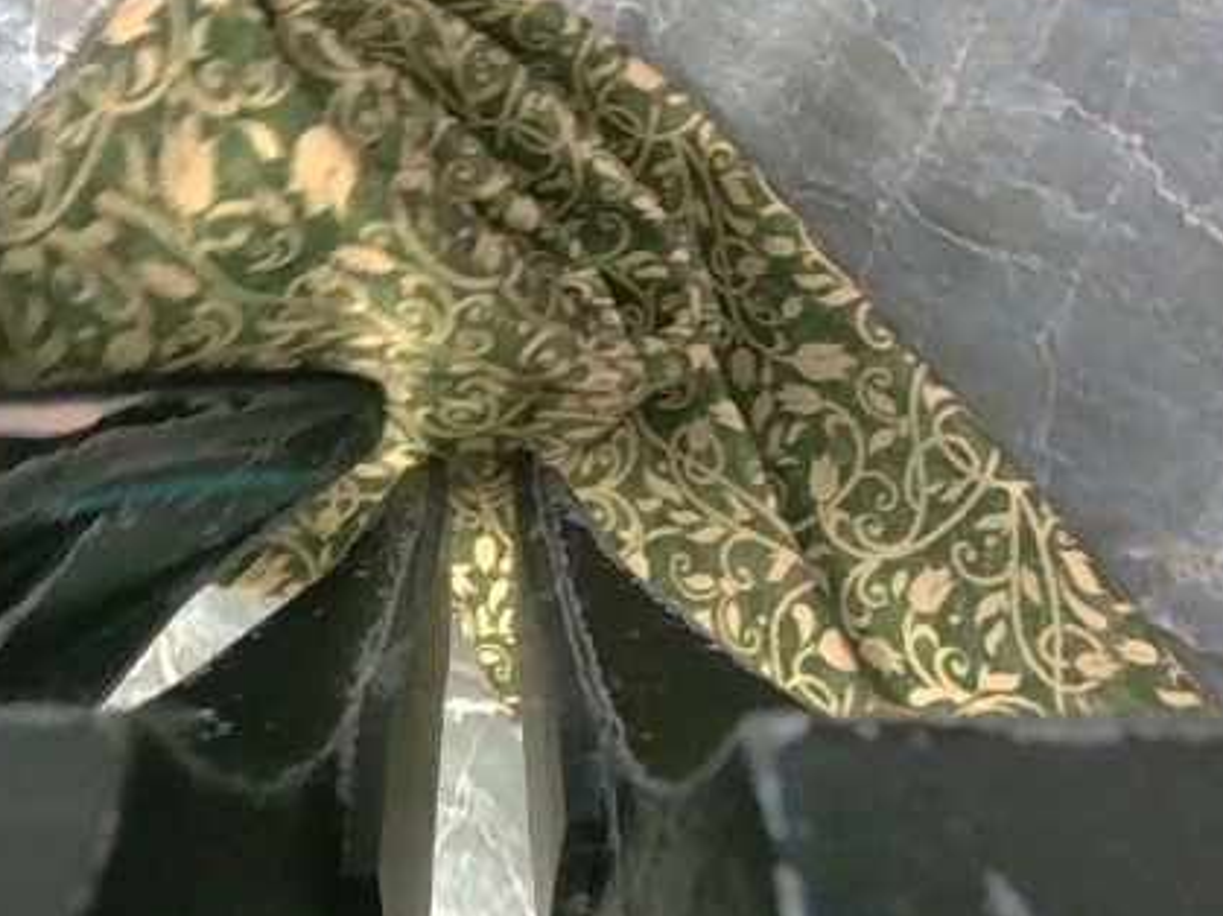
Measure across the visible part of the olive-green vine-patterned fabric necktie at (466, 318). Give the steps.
Physical size ≈ 12.9 cm
Edges: (31, 102), (1187, 675)
Apparent size = √((1187 − 31)² + (675 − 102)²) = 1290 px
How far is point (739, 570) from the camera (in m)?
0.150
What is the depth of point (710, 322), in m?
0.148
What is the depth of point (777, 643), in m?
0.148
